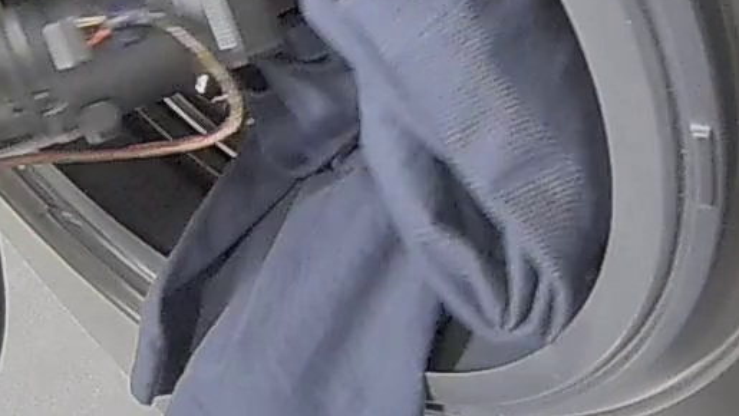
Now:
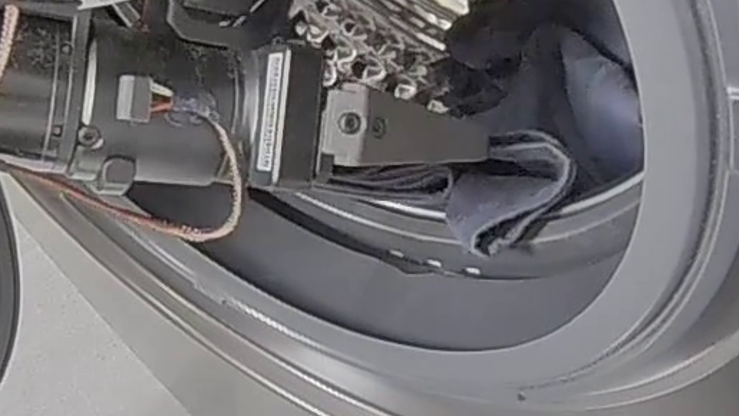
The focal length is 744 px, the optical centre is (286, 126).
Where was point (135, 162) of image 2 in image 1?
moved
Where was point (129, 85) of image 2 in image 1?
moved
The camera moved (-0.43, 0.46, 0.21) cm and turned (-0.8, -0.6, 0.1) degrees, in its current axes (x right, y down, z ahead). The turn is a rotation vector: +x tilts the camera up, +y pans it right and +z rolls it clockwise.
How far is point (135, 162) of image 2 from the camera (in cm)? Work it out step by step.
Match in image 1: it moved, so can't triangulate
Estimated depth ≈ 24.6 cm
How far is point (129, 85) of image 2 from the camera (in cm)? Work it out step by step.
Match in image 1: it moved, so can't triangulate
Estimated depth ≈ 23.8 cm
